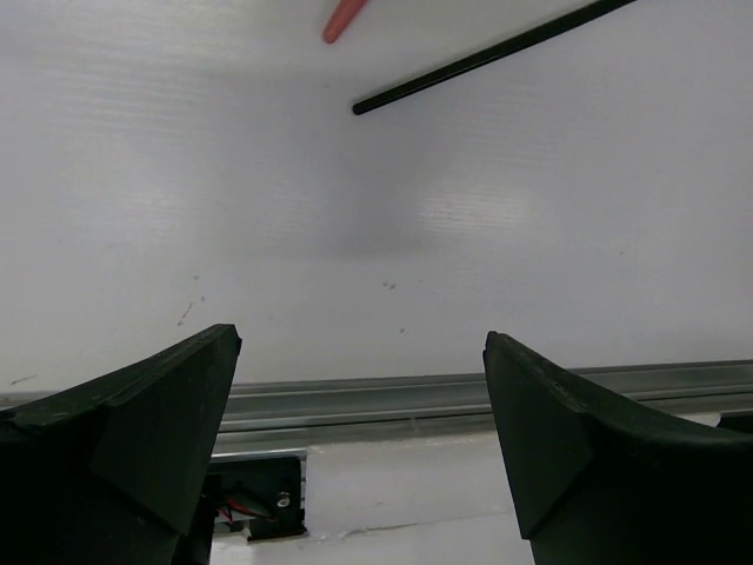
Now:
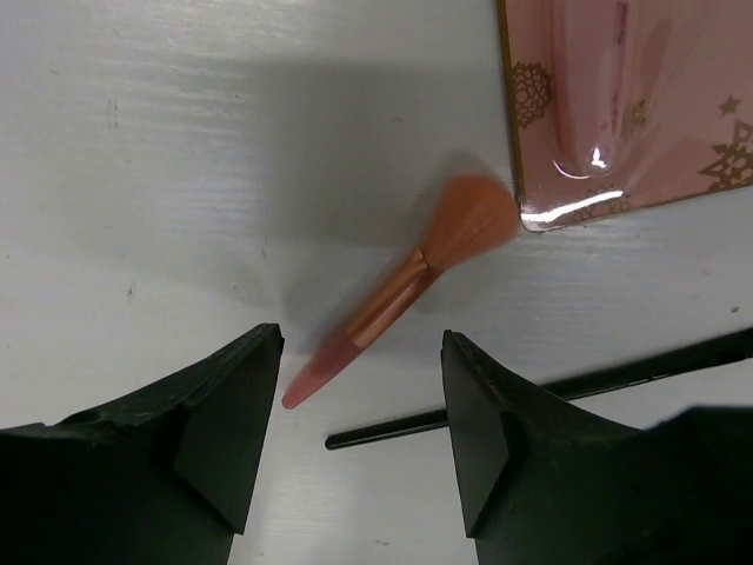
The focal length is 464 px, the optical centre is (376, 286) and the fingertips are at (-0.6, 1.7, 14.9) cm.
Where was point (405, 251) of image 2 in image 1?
out of view
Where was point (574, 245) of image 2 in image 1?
out of view
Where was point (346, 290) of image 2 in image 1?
out of view
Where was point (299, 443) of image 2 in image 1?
[325, 114]
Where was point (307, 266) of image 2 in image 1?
out of view
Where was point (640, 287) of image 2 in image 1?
out of view
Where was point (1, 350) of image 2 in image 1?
out of view
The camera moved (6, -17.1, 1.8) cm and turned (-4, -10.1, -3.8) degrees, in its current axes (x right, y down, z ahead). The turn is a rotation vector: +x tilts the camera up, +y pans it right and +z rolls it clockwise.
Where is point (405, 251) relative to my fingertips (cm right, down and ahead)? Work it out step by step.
Match in image 1: out of view, so can't triangulate
Estimated depth ≈ 14.5 cm
Right of the camera = (x - centre x) * depth / focal length = (405 - 376) * 14.5 / 464 = 0.9 cm
Down from the camera = (y - centre y) * depth / focal length = (251 - 286) * 14.5 / 464 = -1.1 cm
Offset = (right, down, depth) - fingertips = (0.9, -1.1, 14.5) - (-0.6, 1.7, 14.9) = (1.5, -2.8, -0.4) cm
Would the fingertips close on that exact spot? no
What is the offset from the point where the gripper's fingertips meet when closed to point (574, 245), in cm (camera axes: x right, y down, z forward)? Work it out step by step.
Match in image 1: out of view, so can't triangulate
Estimated depth ≈ 14.3 cm
Right of the camera = (x - centre x) * depth / focal length = (574 - 376) * 14.3 / 464 = 6.1 cm
Down from the camera = (y - centre y) * depth / focal length = (245 - 286) * 14.3 / 464 = -1.3 cm
Offset = (right, down, depth) - fingertips = (6.1, -1.3, 14.3) - (-0.6, 1.7, 14.9) = (6.7, -3.0, -0.6) cm
Would the fingertips close on that exact spot? no
